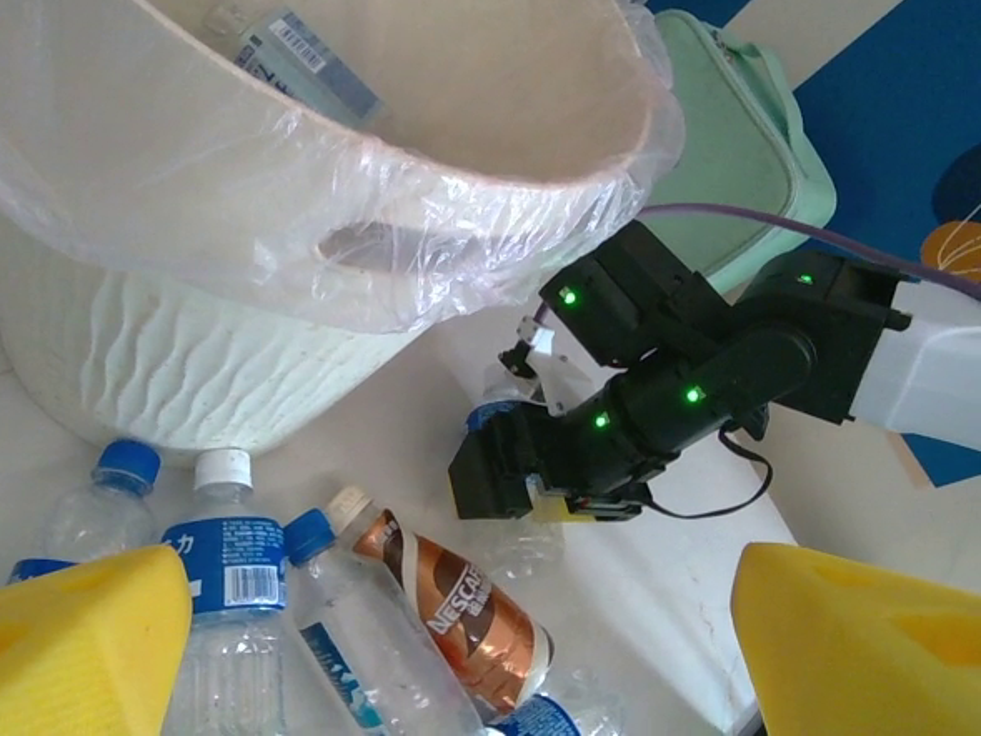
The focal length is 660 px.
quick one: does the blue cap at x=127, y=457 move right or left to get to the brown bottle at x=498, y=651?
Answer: right
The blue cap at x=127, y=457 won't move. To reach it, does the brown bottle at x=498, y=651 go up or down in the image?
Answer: up
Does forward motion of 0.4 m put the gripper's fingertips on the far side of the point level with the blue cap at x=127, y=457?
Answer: Yes.
